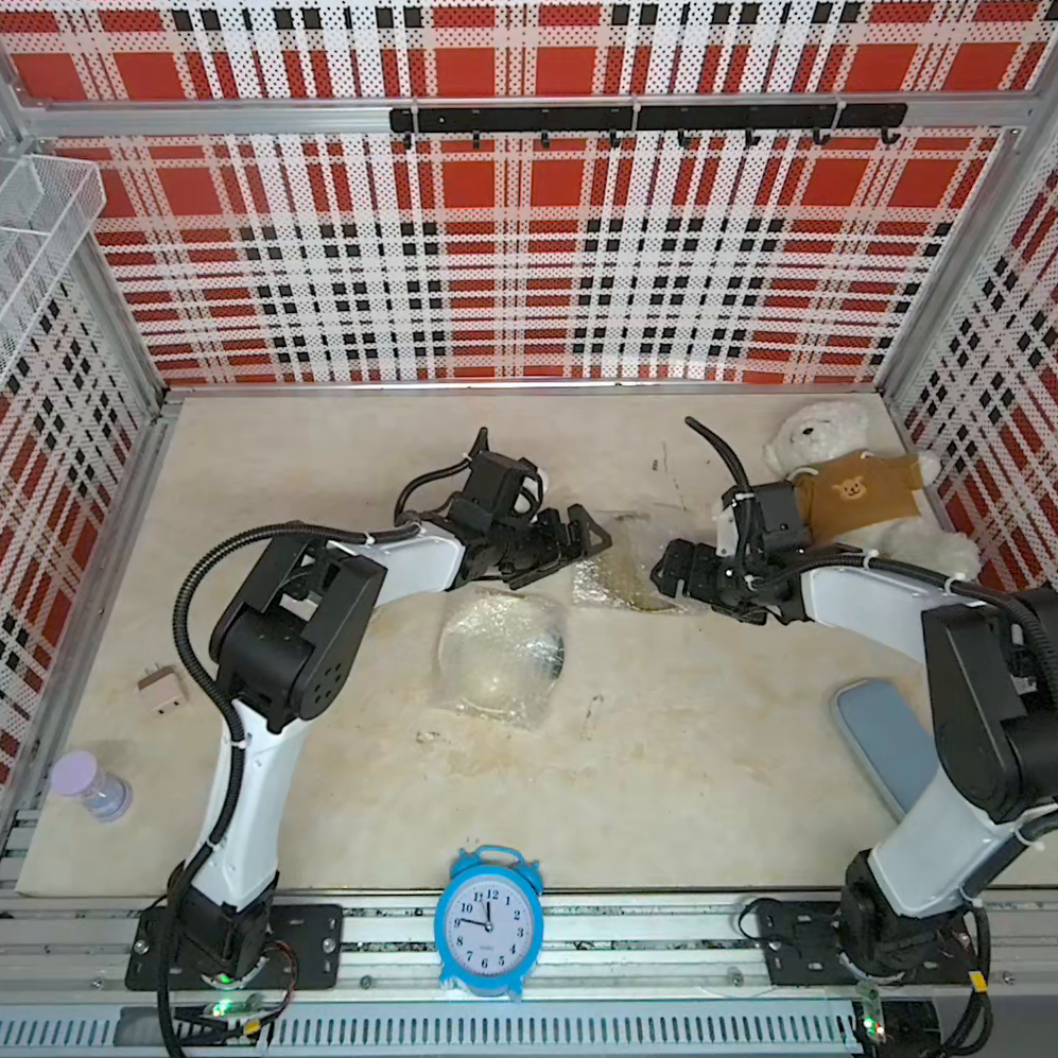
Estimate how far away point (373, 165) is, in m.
0.985
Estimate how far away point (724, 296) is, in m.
1.165
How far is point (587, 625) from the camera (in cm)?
97.0
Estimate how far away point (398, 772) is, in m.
0.858
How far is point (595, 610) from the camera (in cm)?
97.6
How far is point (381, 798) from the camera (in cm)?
84.3
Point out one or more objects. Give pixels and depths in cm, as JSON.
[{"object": "yellow patterned plate", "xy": [627, 579], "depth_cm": 98.7}, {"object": "blue alarm clock", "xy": [488, 912], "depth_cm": 74.6}, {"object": "white teddy bear brown shirt", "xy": [852, 495], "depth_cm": 99.6}, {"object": "black hook rail", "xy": [821, 118], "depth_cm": 90.3}]
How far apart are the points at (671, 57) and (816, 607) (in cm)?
62.7
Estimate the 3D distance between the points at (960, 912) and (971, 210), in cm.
83.7
